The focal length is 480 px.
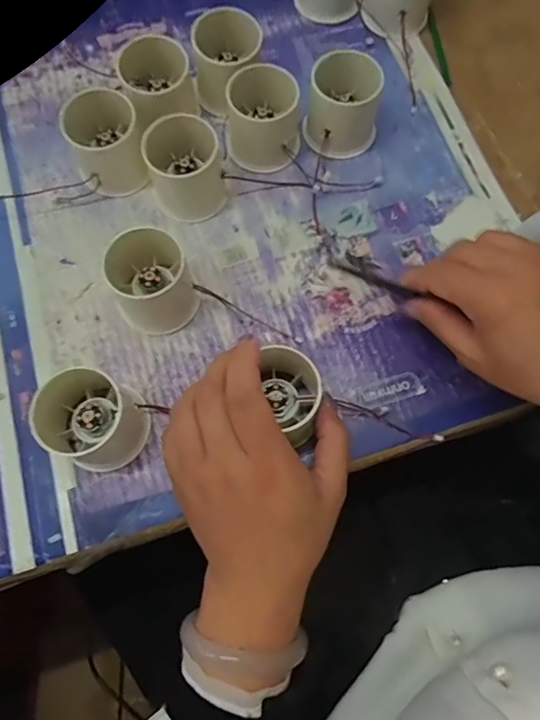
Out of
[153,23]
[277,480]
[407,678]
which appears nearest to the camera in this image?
[277,480]

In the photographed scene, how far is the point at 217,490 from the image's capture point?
251 millimetres

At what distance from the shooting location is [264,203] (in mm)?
366

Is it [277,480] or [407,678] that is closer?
[277,480]

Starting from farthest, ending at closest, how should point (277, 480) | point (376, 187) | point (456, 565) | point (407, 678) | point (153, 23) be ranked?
point (153, 23)
point (376, 187)
point (456, 565)
point (407, 678)
point (277, 480)

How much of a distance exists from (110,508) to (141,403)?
0.07m

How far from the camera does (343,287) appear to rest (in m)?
0.34

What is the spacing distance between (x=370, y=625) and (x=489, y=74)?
0.44 metres

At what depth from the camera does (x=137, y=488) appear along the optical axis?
0.30m

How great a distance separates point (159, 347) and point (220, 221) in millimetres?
107

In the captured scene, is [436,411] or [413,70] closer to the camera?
[436,411]

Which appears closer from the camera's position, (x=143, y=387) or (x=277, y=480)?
(x=277, y=480)

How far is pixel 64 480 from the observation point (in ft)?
0.99

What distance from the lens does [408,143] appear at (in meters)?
0.38

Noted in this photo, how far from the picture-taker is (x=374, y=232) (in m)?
0.36

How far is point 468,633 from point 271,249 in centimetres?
28.1

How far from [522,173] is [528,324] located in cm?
18.8

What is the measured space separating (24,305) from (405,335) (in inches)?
10.55

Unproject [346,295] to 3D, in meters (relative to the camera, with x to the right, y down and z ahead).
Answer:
(0.054, -0.046, 0.340)

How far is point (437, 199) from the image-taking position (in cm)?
36.6

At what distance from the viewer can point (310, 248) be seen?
352 mm

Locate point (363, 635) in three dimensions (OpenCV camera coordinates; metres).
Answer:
(0.060, 0.177, 0.309)

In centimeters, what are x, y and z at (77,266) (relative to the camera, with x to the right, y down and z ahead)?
(-13.9, -6.8, 35.0)
